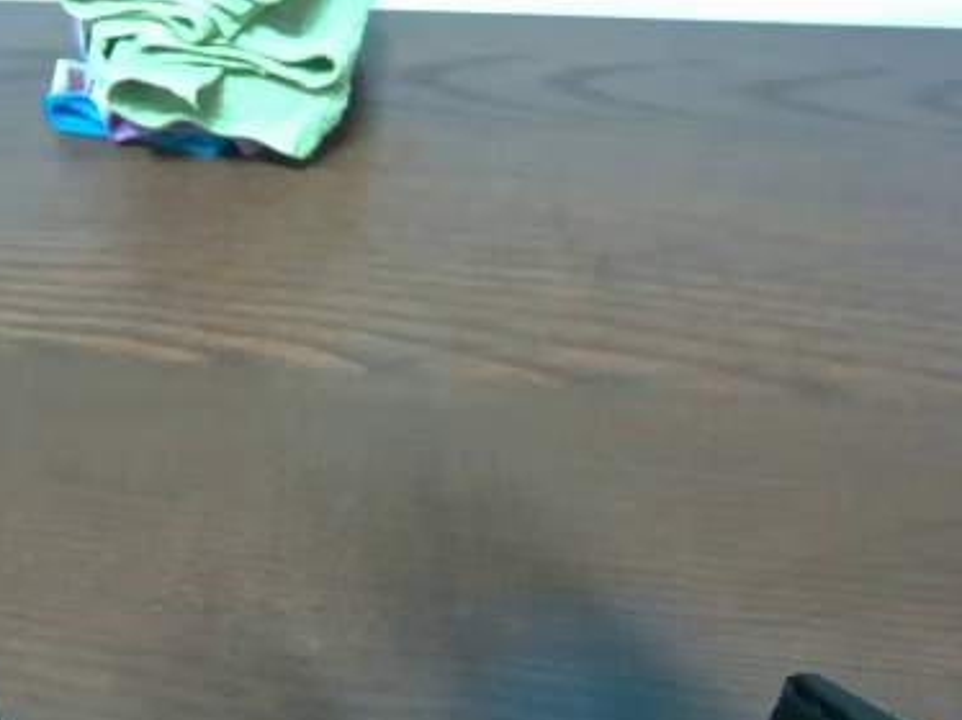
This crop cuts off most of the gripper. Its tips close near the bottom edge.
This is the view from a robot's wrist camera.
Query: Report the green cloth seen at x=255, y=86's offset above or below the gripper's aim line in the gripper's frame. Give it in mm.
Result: It's 41mm up in the gripper's frame.
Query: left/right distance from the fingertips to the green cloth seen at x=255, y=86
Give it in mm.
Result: Roughly 56mm to the left.
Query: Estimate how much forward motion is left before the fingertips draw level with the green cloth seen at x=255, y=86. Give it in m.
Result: Around 0.35m to go.
